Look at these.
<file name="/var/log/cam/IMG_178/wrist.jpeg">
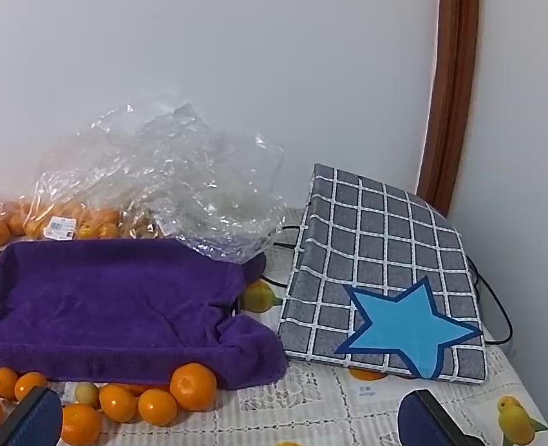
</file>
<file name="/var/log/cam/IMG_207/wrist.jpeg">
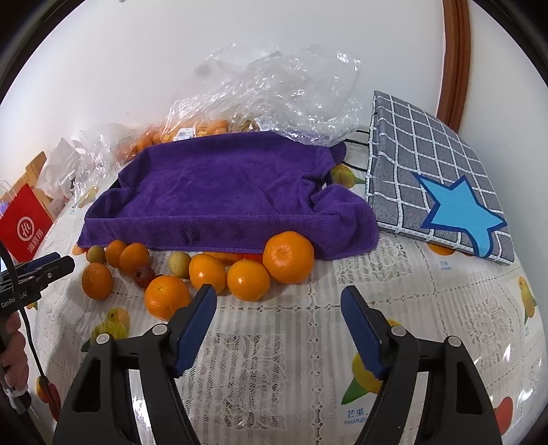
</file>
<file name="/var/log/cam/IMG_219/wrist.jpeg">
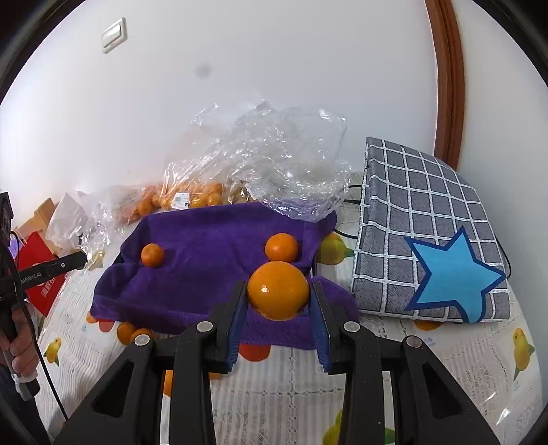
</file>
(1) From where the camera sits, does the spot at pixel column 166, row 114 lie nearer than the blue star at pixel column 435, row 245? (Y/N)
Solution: N
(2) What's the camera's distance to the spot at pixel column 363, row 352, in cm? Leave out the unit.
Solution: 6.1
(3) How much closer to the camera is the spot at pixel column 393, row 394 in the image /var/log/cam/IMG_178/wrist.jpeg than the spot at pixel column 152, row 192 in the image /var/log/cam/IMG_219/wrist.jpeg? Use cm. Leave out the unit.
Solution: 11.2
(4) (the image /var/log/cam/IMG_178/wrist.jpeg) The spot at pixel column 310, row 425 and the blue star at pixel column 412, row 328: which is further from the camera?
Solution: blue star at pixel column 412, row 328
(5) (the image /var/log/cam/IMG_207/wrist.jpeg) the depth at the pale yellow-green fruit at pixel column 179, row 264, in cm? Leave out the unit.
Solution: 17.4
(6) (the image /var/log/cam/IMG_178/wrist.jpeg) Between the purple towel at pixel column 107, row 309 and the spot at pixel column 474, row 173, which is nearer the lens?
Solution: purple towel at pixel column 107, row 309
